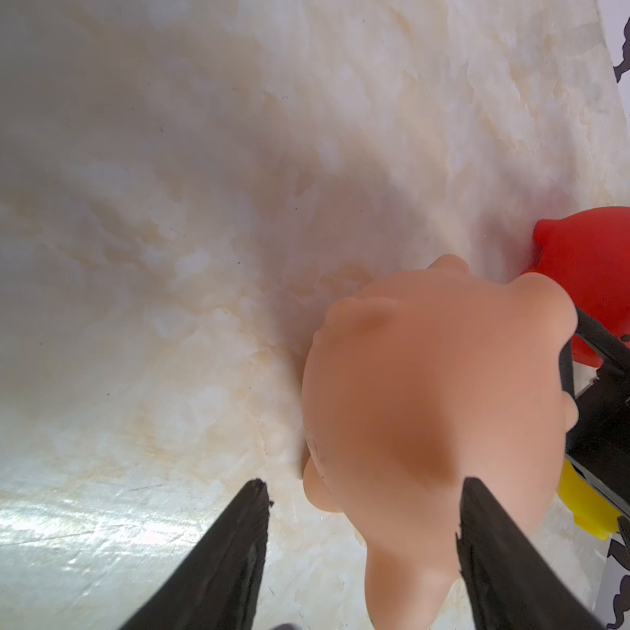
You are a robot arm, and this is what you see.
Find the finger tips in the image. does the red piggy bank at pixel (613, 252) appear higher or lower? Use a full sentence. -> The red piggy bank at pixel (613, 252) is higher in the image.
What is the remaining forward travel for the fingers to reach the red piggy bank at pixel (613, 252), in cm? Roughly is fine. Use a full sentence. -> For the fingertips to be even with the red piggy bank at pixel (613, 252), the arm must advance 18 cm.
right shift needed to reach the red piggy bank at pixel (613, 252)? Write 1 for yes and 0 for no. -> 1
